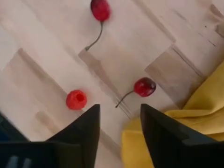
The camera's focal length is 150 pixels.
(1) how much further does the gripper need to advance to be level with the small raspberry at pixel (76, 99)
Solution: 0.055 meters.
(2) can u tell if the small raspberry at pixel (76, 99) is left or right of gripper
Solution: Left.
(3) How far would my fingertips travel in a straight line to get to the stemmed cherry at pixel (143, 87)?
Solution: 0.053 meters.
